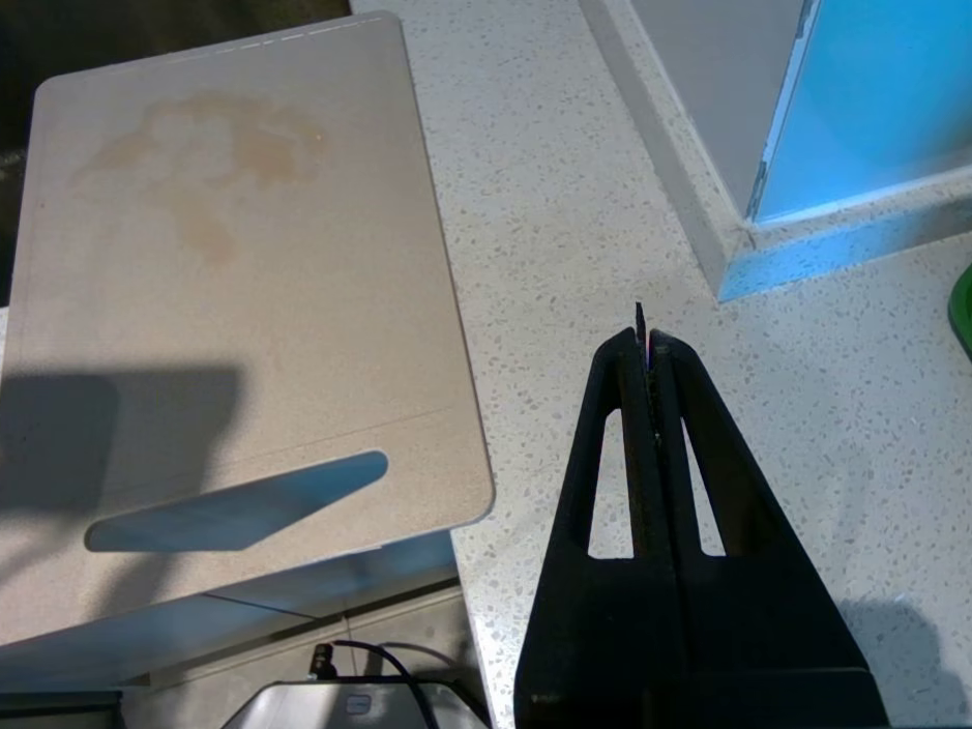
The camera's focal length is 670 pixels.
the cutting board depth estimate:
0.382 m
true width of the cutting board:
0.258 m
